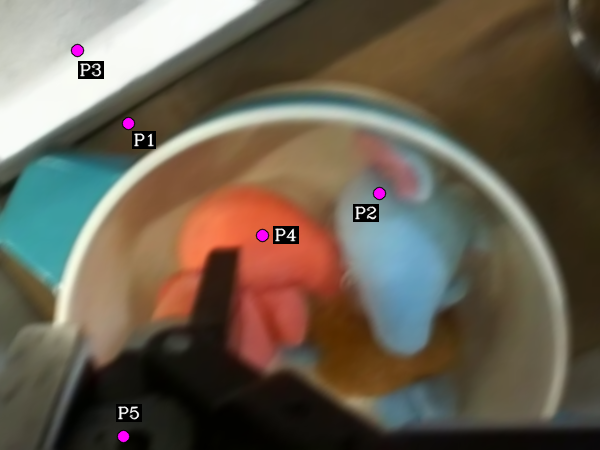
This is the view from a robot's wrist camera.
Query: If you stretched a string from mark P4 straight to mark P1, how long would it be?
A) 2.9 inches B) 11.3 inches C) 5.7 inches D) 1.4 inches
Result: A) 2.9 inches
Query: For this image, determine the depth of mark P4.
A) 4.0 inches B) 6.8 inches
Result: B) 6.8 inches
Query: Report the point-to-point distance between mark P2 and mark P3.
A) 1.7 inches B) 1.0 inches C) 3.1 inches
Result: C) 3.1 inches
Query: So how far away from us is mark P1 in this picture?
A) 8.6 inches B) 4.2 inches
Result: A) 8.6 inches
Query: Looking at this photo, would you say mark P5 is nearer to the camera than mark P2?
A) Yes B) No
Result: A) Yes
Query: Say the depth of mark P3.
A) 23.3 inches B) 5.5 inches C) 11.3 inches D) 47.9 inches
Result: B) 5.5 inches
